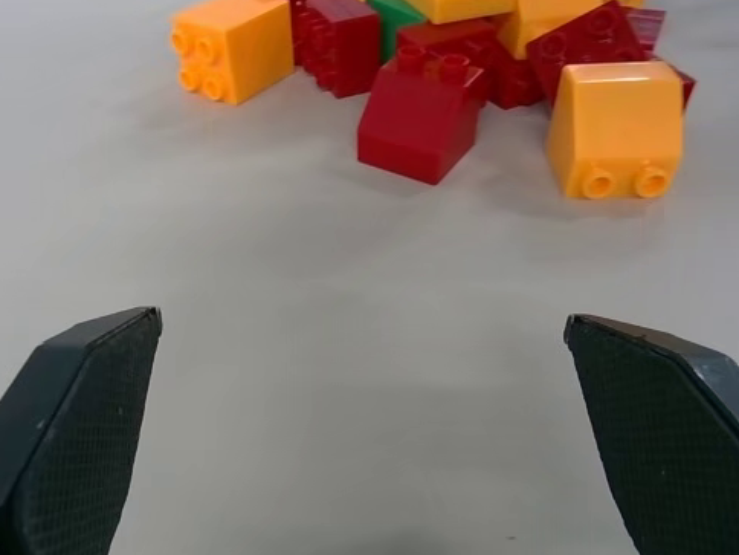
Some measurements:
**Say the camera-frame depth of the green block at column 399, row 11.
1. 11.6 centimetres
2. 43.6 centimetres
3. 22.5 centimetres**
3. 22.5 centimetres

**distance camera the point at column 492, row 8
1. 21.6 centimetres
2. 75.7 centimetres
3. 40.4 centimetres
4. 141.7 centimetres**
1. 21.6 centimetres

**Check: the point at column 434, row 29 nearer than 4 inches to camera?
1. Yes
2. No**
2. No

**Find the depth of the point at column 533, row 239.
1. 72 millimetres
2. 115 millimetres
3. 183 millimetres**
3. 183 millimetres

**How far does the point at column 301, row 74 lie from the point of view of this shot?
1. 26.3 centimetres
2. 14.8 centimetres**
1. 26.3 centimetres

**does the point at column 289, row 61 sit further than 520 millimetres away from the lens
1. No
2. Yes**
1. No

